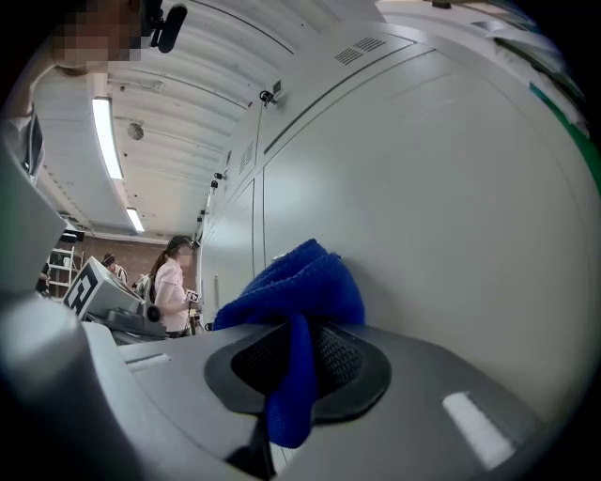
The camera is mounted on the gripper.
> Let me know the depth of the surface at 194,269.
About 406.3 centimetres
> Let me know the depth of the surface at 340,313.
About 8.7 centimetres
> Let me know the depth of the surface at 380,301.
About 7.5 centimetres
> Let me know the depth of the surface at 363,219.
About 8.9 centimetres
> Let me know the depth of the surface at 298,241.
About 13.1 centimetres
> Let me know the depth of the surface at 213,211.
About 47.7 centimetres
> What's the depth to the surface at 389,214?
About 7.7 centimetres
